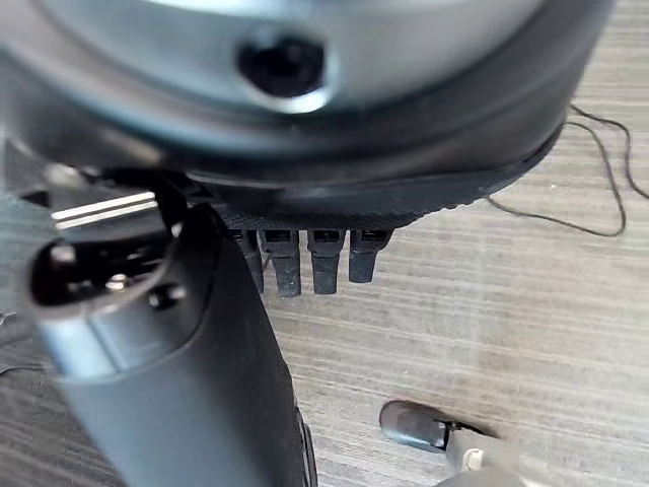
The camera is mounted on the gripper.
Relative to the camera, the surface at (236, 192) sits at a depth of 0.061 meters.
Relative to the camera, the surface at (563, 388) sits at a depth of 0.521 meters.
Relative to the camera, the surface at (341, 420) sits at a depth of 0.578 meters.
Relative to the camera, the surface at (552, 316) sits at a depth of 0.548 meters.
Relative to the camera, the surface at (560, 114) sits at a depth of 0.060 meters.
Relative to the camera, the surface at (264, 459) sits at a depth of 0.065 meters.
From the lens, the surface at (600, 133) is about 0.609 meters away.
Measured in 3D, the distance from the surface at (560, 114) to the surface at (236, 192) is 0.066 meters.
